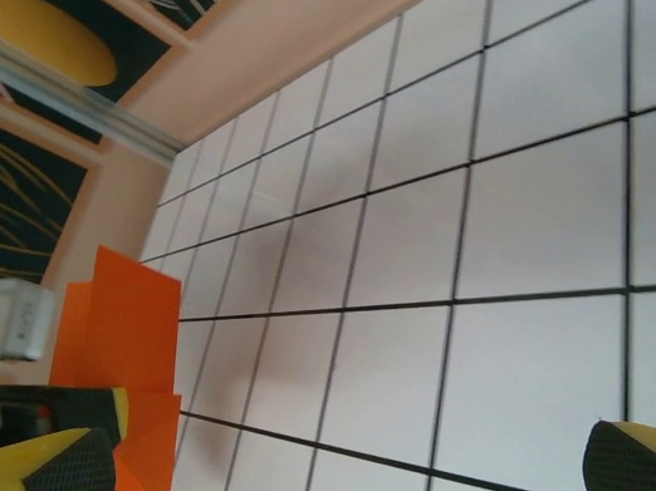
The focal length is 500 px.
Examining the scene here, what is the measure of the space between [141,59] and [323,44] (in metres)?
0.28

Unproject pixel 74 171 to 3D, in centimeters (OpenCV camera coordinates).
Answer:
(-40.3, -11.7, 79.9)

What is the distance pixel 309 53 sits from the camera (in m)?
0.60

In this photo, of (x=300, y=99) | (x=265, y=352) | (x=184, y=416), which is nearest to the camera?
(x=265, y=352)

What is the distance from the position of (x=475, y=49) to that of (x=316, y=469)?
0.33 m

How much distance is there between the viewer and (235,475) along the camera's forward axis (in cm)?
39.7

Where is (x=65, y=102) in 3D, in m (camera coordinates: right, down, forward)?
(-0.407, -0.222, 0.785)

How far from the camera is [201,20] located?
606 mm

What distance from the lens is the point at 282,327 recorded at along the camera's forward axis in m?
0.43

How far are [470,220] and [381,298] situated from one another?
0.08m

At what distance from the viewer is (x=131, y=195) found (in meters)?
0.85

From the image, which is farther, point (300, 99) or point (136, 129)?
point (136, 129)

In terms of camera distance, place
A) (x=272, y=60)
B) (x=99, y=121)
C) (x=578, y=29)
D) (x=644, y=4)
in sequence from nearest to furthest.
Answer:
(x=644, y=4), (x=578, y=29), (x=272, y=60), (x=99, y=121)

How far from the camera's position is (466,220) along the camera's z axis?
322 millimetres

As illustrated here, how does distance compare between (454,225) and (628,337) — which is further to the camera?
(454,225)

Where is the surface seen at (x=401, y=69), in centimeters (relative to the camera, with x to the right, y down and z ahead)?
(6.5, -15.5, 44.5)

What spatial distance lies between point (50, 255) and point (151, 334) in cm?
45.8

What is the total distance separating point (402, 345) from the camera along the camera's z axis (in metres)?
0.32

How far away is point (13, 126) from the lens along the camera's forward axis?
75.0 centimetres

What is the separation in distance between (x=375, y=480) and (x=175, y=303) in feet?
0.74

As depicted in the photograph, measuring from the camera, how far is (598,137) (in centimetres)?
27.5

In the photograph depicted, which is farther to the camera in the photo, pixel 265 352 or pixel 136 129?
pixel 136 129
